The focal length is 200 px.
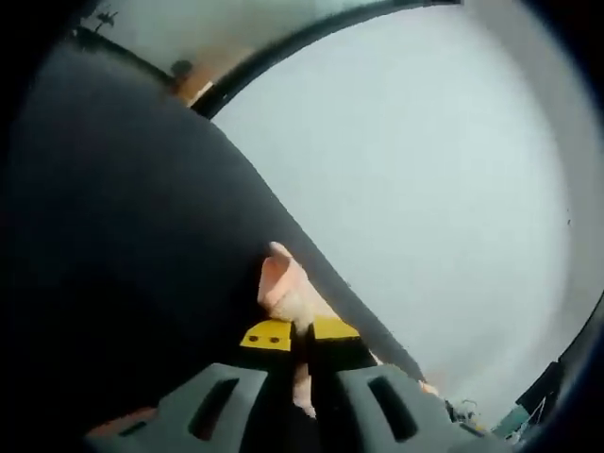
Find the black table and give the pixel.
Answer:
(123, 236)

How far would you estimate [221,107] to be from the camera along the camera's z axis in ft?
1.60

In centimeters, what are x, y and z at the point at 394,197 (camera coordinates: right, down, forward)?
(25.5, -8.9, 54.0)

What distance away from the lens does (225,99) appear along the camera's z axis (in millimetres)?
478

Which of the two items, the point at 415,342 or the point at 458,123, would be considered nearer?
the point at 458,123

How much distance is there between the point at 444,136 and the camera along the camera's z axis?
0.49 meters

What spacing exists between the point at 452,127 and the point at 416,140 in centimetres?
17.8

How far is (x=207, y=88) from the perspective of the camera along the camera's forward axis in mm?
424

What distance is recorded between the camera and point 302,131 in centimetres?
50.9

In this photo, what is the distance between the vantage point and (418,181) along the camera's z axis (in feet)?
1.73

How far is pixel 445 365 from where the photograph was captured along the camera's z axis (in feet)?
2.23

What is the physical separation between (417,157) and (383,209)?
0.653 ft

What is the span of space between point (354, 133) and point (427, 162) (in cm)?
25.0

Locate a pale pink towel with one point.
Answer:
[281,288]

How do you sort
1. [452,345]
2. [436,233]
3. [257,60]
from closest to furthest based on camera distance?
[257,60]
[436,233]
[452,345]

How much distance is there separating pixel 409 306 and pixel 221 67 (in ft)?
3.25

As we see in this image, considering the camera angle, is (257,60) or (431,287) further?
(431,287)

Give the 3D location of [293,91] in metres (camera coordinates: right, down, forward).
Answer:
(-0.037, -0.397, 0.480)

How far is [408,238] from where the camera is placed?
1.851 ft
